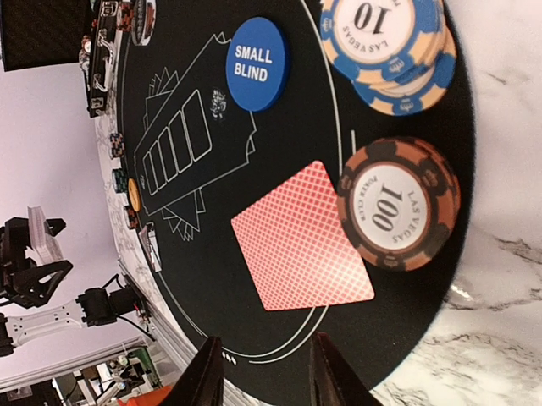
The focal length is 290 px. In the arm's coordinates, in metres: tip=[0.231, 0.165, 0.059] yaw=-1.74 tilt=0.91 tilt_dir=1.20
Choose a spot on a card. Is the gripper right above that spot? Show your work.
Card: pixel (303, 264)
Going straight down, the gripper lands at: (349, 297)
Gap right in the image ≈ -0.028 m
Gap up in the image ≈ 0.006 m
Image right, in the arm's axes = (cos(yaw), sin(yaw)) = (cos(-1.74), sin(-1.74)) = (-0.168, -0.986)
Image up, in the arm's axes = (-sin(yaw), cos(yaw)) = (0.986, -0.168)
Move = gap right × image right + gap up × image up = -0.028 × (-0.168, -0.986) + 0.006 × (0.986, -0.168) = (0.011, 0.027) m
New position = tip + move = (0.231, 0.165) + (0.011, 0.027) = (0.242, 0.192) m
Length of the move = √(0.011² + 0.027²) = 0.029 m
Lined up (within 0.02 m)? 0.029 ≥ 0.02, so no
